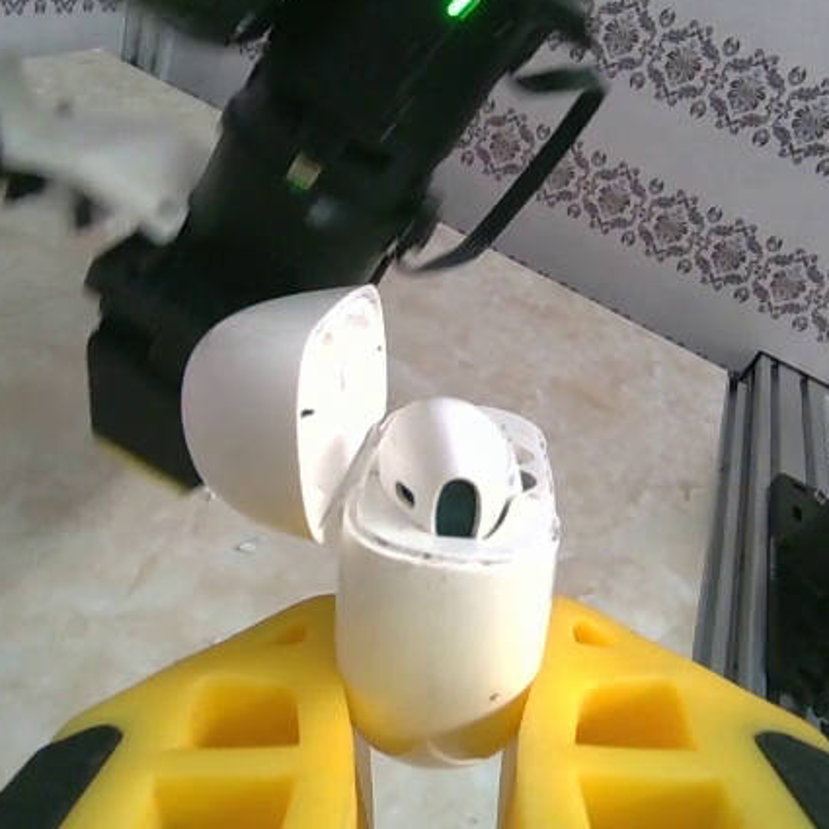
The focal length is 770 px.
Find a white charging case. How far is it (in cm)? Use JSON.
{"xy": [439, 605], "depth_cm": 6.4}
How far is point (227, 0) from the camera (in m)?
0.16
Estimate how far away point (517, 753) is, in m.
0.06
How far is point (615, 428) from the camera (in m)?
0.55
